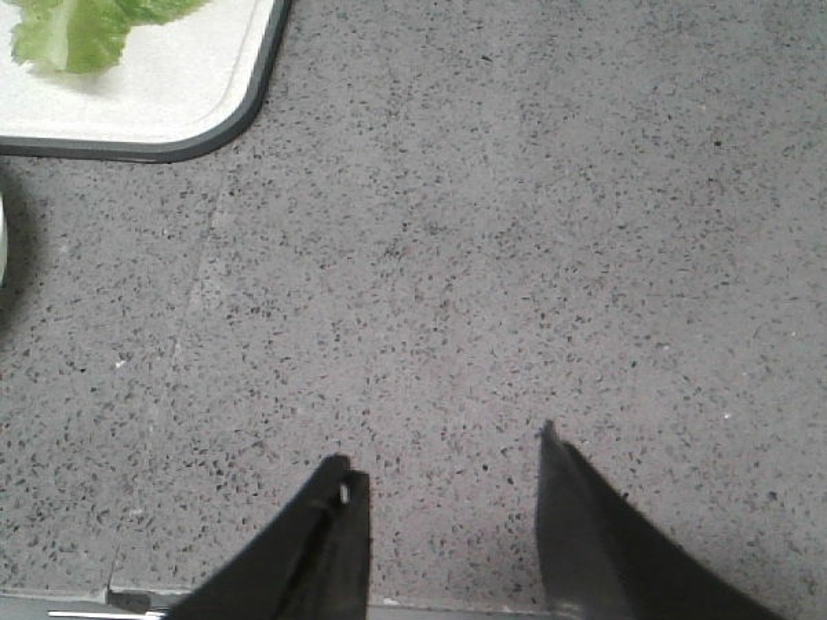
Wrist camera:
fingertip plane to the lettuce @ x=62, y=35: 26.1 centimeters.
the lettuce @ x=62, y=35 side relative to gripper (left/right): Left.
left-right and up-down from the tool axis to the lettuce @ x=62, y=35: 18.8 centimeters left; 8.2 centimeters up.
